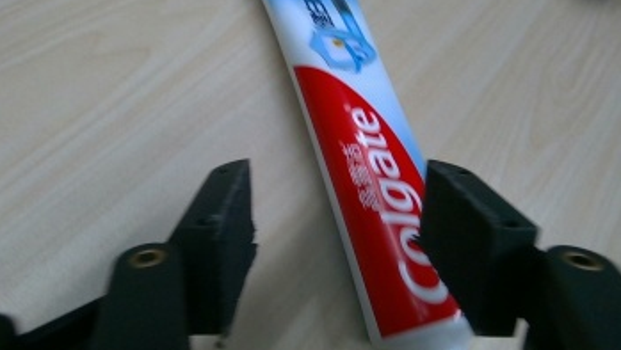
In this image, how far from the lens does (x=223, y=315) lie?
0.073 m

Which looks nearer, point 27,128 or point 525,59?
point 27,128

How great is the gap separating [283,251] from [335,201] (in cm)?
2.7

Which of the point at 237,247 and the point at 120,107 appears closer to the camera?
the point at 237,247

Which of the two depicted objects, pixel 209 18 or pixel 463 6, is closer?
pixel 209 18

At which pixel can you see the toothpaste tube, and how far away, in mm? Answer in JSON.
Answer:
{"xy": [362, 190], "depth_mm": 141}

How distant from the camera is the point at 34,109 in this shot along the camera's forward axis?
0.149 meters

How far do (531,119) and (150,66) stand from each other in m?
0.191

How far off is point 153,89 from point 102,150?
34 mm

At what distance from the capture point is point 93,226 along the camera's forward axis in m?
0.136

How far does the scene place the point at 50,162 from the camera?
0.142 metres

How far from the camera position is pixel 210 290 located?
0.072 m

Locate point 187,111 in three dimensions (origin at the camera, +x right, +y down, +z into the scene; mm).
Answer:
(-52, -27, 163)

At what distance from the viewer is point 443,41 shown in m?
0.215

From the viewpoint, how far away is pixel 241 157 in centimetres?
15.9

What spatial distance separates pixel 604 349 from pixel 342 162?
4.08 inches

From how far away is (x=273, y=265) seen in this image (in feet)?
0.471

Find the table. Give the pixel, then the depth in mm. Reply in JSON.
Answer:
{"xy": [59, 57], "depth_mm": 160}

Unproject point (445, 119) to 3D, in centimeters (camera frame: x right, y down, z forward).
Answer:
(6.7, -2.7, 19.0)
